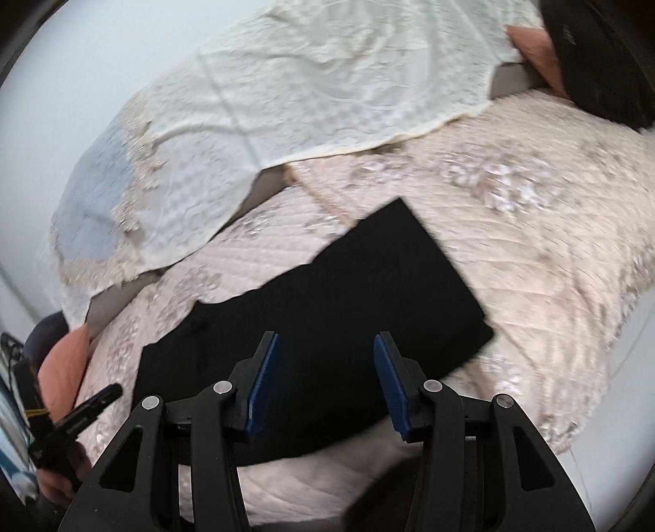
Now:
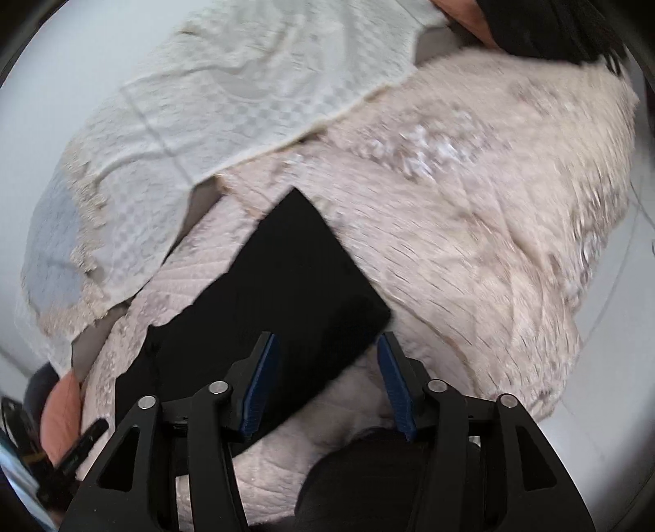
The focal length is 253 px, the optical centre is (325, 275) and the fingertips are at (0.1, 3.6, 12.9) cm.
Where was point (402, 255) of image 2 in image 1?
[497, 283]
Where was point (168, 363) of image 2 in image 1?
[220, 344]
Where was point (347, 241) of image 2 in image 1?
[452, 260]
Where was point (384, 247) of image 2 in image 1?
[481, 272]
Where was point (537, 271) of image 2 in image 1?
[591, 317]
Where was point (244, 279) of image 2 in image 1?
[327, 274]
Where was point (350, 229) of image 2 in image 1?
[449, 249]
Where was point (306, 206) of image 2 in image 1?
[407, 218]
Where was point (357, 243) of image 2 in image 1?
[458, 264]
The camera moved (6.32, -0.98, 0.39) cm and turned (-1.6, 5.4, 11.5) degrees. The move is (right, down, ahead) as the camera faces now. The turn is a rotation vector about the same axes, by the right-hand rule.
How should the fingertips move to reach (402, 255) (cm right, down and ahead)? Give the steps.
Match in image 1: (497, 283)
Lens distortion: too large to triangulate
Depth by eye ≈ 17.3 cm
Right of the camera ≈ 5.5 cm
Down from the camera ≈ -1.4 cm
From the fingertips = (right, down, depth) - fingertips = (5.5, -1.4, 17.3) - (0.1, 3.6, 12.9) = (5.4, -5.0, 4.4) cm
Would the fingertips close on that exact spot? no
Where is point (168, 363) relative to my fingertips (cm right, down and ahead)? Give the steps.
Match in image 1: (220, 344)
Lens distortion: too large to triangulate
Depth by eye ≈ 25.2 cm
Right of the camera ≈ -19.1 cm
Down from the camera ≈ 10.8 cm
From the fingertips = (right, down, depth) - fingertips = (-19.1, 10.8, 25.2) - (0.1, 3.6, 12.9) = (-19.2, 7.2, 12.3) cm
Would the fingertips close on that exact spot? no
